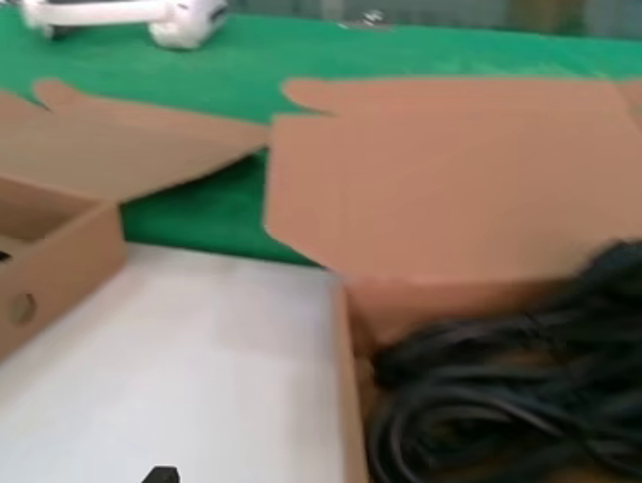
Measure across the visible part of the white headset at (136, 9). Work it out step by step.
True span ≈ 24.3 cm
Edges: (21, 6), (225, 13)
Span in the image = √((225 − 21)² + (13 − 6)²) = 204 px
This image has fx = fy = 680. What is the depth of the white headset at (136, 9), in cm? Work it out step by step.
Distance = focal length × true span ÷ span in the image = 680 × 24.3 ÷ 204 = 81.0 cm
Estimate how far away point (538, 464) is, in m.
0.291
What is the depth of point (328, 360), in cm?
38.8
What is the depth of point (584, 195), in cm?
43.2
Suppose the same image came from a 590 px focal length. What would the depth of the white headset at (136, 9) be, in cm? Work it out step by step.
Distance = focal length × true span ÷ span in the image = 590 × 24.3 ÷ 204 = 70.3 cm
